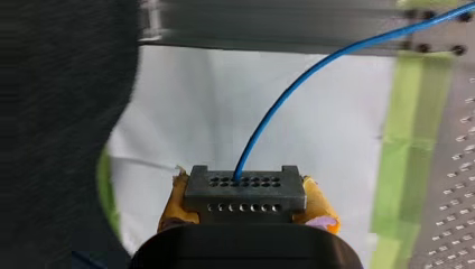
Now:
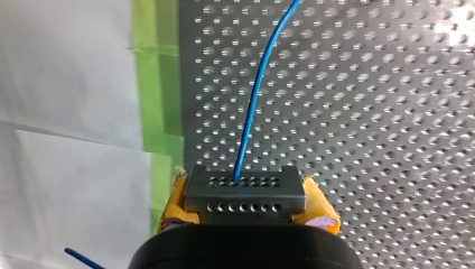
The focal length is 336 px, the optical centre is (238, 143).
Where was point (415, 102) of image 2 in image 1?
out of view
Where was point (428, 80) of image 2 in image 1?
out of view
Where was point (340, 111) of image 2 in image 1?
out of view
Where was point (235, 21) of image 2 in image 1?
out of view
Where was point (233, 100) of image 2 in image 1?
out of view
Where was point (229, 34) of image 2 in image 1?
out of view
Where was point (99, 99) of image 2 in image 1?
[327, 180]
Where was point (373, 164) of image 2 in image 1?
out of view
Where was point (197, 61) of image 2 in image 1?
[454, 157]
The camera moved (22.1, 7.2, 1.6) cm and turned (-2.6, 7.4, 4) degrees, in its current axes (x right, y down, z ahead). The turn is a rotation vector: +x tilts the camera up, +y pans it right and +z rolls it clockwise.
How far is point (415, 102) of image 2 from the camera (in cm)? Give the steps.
In image 1: out of view, so can't triangulate
Depth ≈ 33.7 cm
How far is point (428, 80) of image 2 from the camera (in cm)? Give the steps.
In image 1: out of view, so can't triangulate
Depth ≈ 33.1 cm
